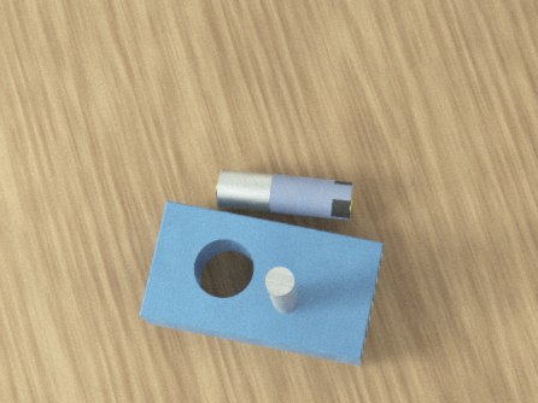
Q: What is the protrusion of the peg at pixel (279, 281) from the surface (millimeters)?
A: 38mm.
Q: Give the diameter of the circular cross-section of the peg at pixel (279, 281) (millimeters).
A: 9mm.
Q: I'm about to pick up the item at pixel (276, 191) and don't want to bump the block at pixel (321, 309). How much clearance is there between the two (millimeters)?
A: 4mm.
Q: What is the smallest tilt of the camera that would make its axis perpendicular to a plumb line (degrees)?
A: 75°.
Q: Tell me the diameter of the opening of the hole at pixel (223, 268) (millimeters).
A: 22mm.
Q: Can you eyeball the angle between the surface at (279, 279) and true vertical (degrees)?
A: 90°.
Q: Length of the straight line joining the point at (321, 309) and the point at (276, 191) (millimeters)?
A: 49mm.
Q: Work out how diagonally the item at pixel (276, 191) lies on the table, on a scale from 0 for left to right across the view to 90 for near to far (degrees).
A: 7°.
